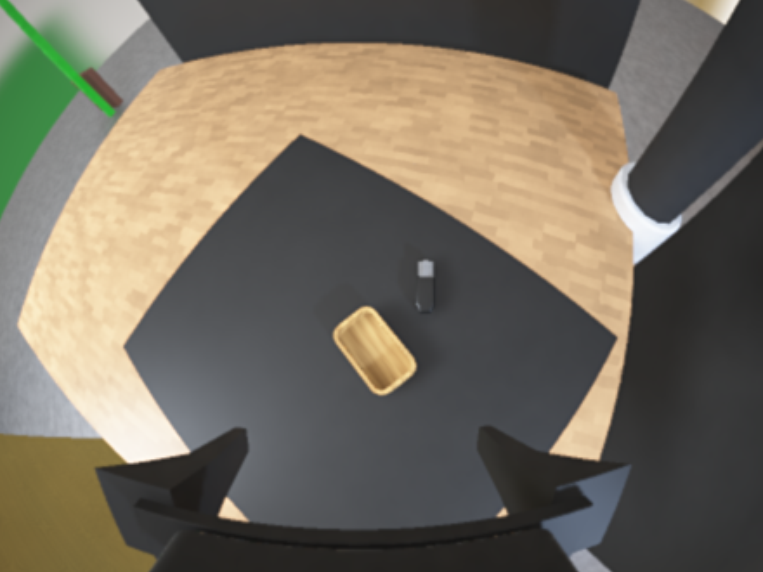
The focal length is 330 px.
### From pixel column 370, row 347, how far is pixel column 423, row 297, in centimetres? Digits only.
6.1

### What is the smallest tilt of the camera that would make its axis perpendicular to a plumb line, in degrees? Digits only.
70

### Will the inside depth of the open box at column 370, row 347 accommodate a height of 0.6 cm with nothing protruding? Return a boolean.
true

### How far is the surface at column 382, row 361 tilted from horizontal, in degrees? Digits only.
0

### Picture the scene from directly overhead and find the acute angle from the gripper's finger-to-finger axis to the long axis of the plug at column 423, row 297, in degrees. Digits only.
85

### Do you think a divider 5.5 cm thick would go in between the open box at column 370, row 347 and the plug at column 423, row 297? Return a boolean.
false

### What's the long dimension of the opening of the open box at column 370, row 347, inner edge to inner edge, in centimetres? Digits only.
6.2

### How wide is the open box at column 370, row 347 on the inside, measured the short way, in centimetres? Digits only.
3.5

